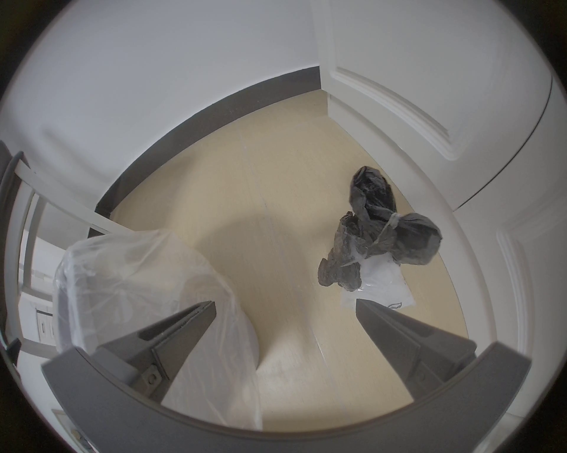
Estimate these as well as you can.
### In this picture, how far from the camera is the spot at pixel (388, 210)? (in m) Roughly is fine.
0.09m from the camera.

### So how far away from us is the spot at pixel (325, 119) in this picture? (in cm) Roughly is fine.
The spot at pixel (325, 119) sits about 38cm away.

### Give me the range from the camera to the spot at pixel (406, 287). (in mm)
Depth: 157mm.

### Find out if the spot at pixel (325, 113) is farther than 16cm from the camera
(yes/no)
Yes

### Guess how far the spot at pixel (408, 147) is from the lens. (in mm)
The spot at pixel (408, 147) sits about 174mm away.

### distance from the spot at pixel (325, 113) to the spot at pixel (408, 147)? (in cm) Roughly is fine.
Looks like 32cm.

